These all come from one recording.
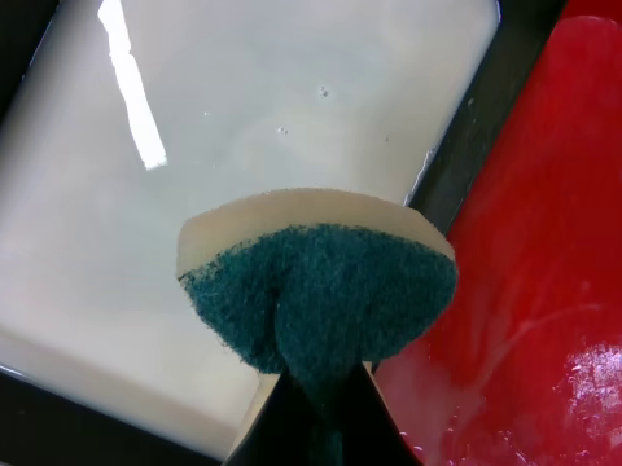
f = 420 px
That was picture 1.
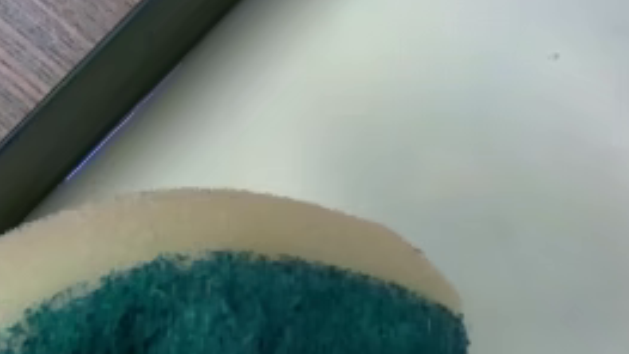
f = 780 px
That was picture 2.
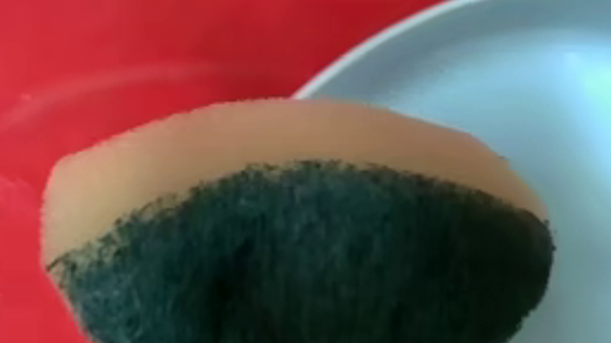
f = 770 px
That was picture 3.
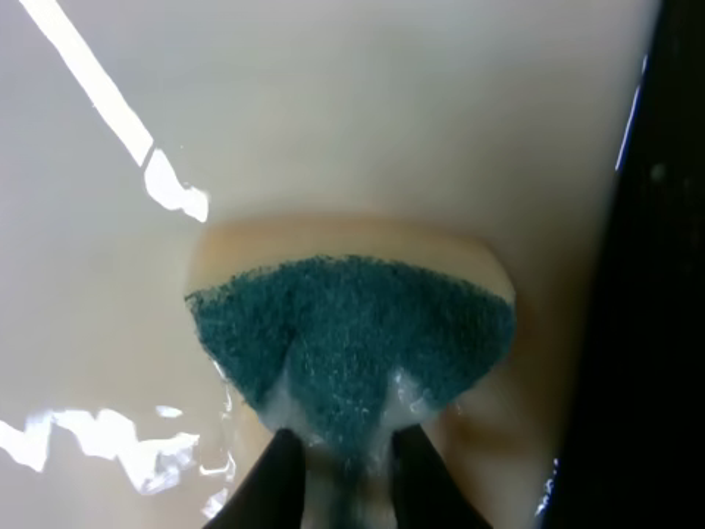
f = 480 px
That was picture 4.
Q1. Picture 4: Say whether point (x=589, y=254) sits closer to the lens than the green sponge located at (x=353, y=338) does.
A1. No.

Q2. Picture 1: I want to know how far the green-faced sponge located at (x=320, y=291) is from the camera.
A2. About 0.081 meters.

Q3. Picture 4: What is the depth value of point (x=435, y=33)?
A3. About 0.091 meters.

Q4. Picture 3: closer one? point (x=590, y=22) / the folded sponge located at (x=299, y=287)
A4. The folded sponge located at (x=299, y=287).

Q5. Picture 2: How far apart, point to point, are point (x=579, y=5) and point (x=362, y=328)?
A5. About 0.144 meters.

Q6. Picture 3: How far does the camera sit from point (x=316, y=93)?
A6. About 0.143 meters.

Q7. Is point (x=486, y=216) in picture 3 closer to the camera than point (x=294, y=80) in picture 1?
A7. Yes.

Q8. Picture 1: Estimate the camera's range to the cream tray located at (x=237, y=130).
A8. About 0.187 meters.

